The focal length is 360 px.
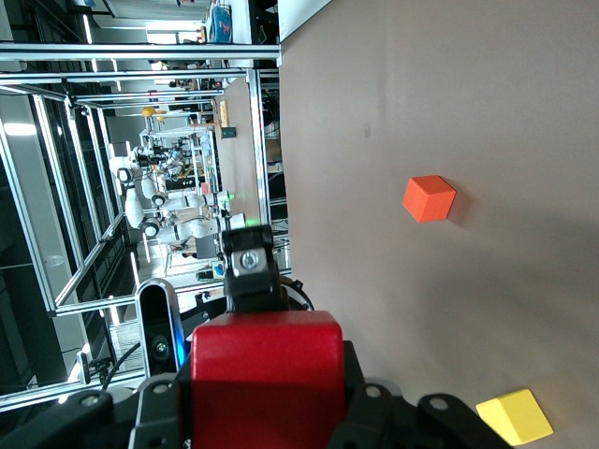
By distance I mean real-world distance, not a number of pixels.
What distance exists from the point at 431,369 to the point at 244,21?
1919mm

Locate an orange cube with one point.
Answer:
(429, 197)

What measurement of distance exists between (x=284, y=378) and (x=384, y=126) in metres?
0.622

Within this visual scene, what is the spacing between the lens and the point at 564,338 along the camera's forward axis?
0.382 m

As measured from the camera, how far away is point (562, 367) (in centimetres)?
39.0

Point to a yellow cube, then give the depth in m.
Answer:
(509, 415), 0.415 m

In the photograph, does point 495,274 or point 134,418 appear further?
point 495,274

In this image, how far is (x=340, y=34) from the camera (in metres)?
0.791

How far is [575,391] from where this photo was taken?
380mm

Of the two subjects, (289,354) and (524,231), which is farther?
(524,231)

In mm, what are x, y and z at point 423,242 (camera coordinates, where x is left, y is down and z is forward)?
(-202, 28, 602)

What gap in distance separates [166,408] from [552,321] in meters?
0.428

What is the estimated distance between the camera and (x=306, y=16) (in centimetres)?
96.0

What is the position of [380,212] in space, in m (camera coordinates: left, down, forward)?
(-0.158, -0.027, 0.729)

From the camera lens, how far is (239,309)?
0.613 feet

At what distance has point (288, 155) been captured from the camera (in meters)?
1.336

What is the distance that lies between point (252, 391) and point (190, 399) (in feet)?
0.078

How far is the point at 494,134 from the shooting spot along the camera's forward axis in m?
0.433

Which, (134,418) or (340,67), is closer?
(134,418)
